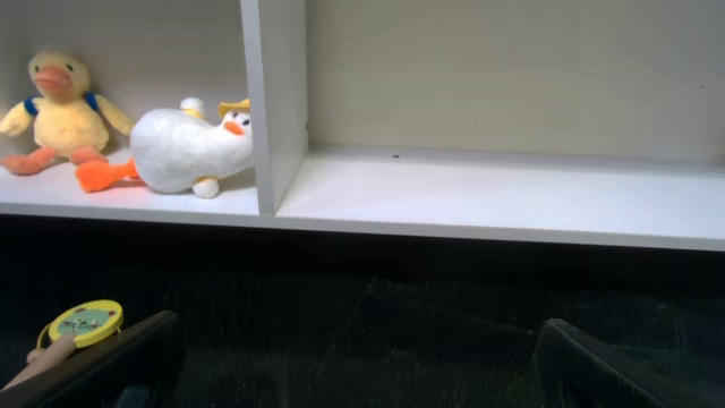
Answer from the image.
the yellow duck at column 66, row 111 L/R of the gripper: left
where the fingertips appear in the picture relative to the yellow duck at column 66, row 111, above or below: below
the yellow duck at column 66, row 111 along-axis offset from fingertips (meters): 0.30
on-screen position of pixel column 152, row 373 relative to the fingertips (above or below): below
